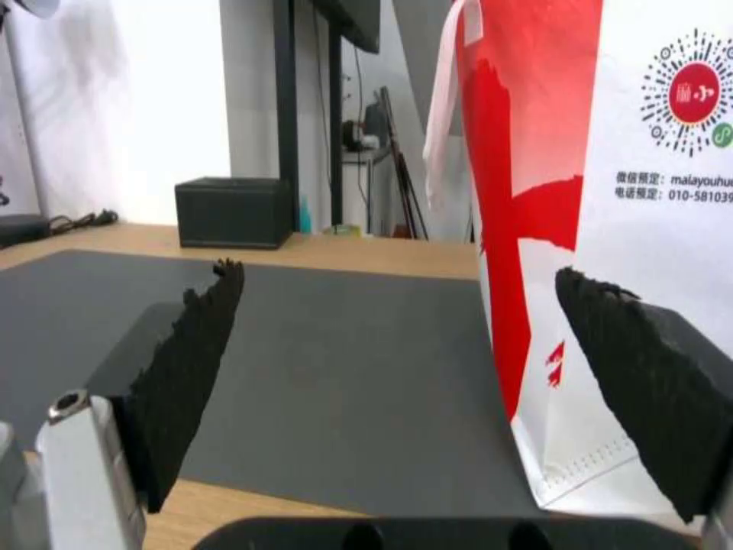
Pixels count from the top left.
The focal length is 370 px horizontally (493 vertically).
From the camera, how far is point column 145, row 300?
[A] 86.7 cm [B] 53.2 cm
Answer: B
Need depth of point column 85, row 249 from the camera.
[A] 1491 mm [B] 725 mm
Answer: B
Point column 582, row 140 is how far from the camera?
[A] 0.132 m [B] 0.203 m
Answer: B
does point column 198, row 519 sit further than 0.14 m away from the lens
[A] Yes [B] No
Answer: A
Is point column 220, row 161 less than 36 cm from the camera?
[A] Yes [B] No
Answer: B
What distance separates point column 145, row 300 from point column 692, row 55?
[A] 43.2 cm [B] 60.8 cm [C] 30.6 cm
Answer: B
